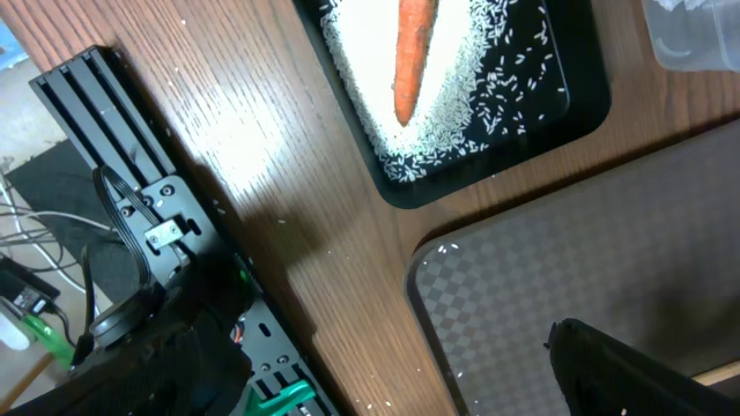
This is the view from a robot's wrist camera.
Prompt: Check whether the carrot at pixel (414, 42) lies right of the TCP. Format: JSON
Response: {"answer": true}

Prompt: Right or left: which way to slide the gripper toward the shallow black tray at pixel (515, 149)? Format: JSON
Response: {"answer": "right"}

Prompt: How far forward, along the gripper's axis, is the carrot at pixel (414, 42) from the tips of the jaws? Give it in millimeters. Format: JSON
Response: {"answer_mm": 227}

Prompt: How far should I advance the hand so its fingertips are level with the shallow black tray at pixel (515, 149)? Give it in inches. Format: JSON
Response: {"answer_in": 9.2}

